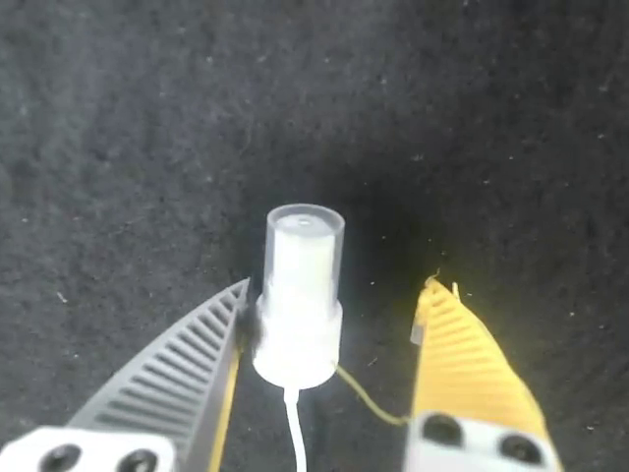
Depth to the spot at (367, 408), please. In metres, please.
That's 0.145 meters.
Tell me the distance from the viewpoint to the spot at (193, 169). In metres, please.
Around 0.103 meters.
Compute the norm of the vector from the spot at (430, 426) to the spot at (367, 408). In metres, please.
Around 0.071 meters.
